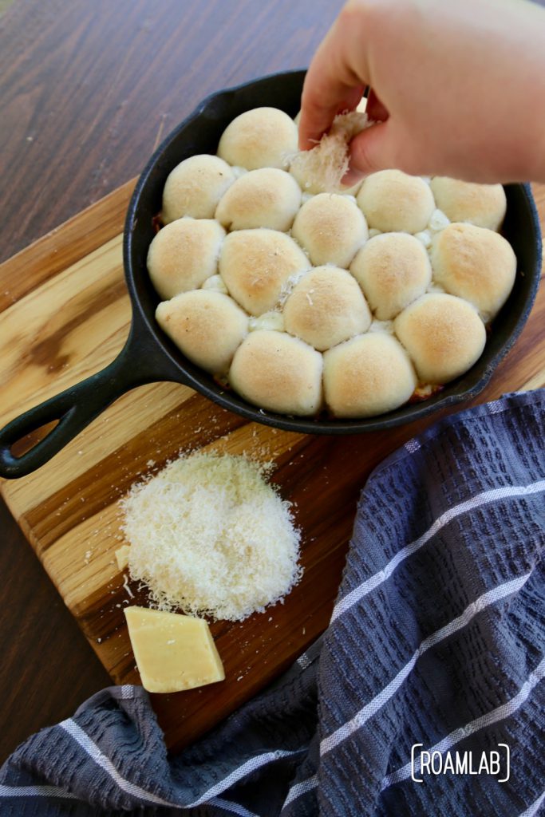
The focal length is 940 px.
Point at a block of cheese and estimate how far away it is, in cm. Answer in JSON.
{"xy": [172, 650], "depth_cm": 59.9}
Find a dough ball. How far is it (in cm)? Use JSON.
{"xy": [475, 266], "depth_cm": 60.2}
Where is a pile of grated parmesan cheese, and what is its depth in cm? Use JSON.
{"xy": [211, 537], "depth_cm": 61.4}
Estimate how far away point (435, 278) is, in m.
0.614
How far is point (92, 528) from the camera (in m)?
0.638
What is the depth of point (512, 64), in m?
0.453
